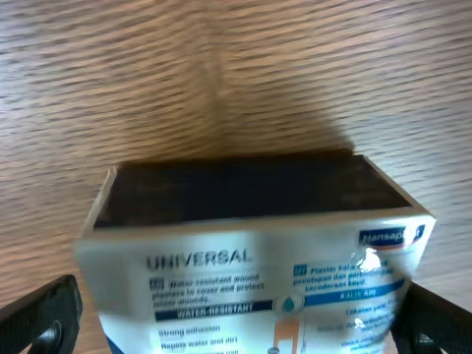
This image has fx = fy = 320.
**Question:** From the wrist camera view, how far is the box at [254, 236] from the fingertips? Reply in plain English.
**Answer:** roughly 3.6 centimeters

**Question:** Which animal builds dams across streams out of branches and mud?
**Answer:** Beavers build dams from branches and mud.

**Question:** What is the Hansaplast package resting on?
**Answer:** a wooden surface

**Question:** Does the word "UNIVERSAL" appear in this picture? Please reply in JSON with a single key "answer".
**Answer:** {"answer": "yes"}

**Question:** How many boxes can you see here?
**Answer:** There is one box.

